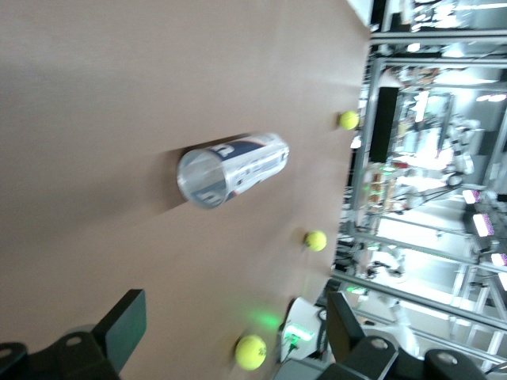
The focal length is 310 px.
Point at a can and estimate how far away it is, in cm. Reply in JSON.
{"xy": [233, 168], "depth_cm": 38.1}
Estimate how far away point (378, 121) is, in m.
1.988
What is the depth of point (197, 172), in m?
0.388
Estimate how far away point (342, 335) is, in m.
0.121
